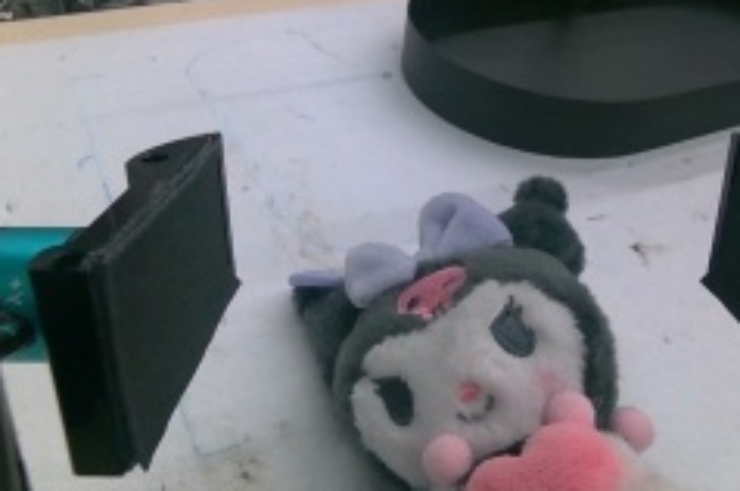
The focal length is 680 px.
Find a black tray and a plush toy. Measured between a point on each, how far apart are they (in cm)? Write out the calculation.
Black tray: at (614, 66), depth ≈ 38.0 cm
Plush toy: at (461, 337), depth ≈ 14.8 cm
Offset in the image plane ≈ 13.9 cm
Depth offset = 38.0 - 14.8 = 23.2 cm
Straight-line distance = √(offset in the image plane² + depth offset²) = √(13.9² + 23.2²) = 27.0 cm
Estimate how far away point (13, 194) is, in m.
0.248
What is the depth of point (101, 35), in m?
0.356
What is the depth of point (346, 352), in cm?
16.3
